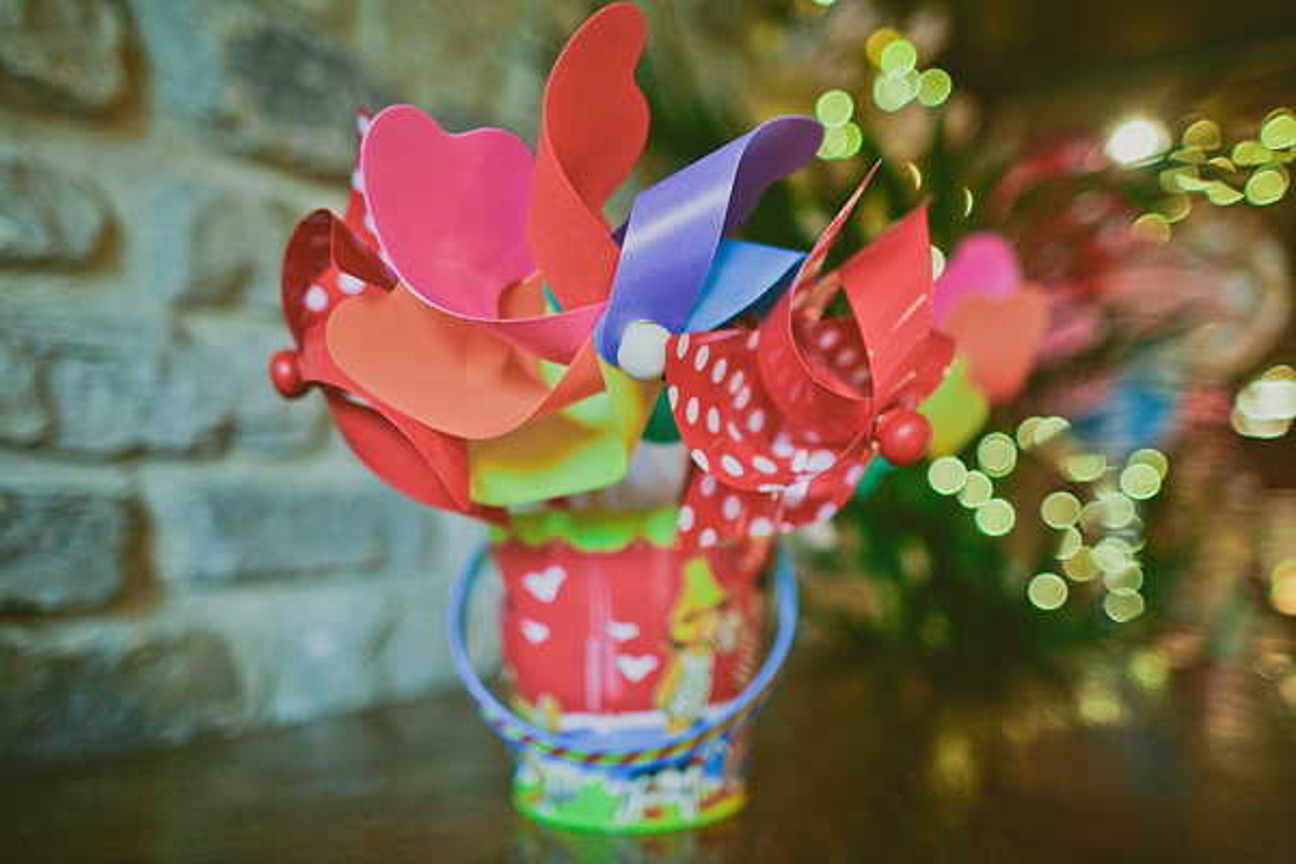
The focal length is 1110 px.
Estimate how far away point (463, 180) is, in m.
0.35
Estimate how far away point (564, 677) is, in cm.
37.7
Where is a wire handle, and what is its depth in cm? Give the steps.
Position in the image: (623, 748)
Opposite edges: (467, 687), (774, 679)
Size in pixels = √((774 − 467)² + (687 − 679)²) = 307 px
True size ≈ 10.2 cm
Depth = focal length × true size ÷ size in pixels = 1110 × 10.2 ÷ 307 = 36.9 cm
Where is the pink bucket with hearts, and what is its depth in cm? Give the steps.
Position in the image: (627, 668)
Opposite edges: (605, 513), (653, 828)
Size in pixels = √((653 − 605)² + (828 − 513)²) = 319 px
True size ≈ 10.8 cm
Depth = focal length × true size ÷ size in pixels = 1110 × 10.8 ÷ 319 = 37.6 cm
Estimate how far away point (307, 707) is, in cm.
53.8
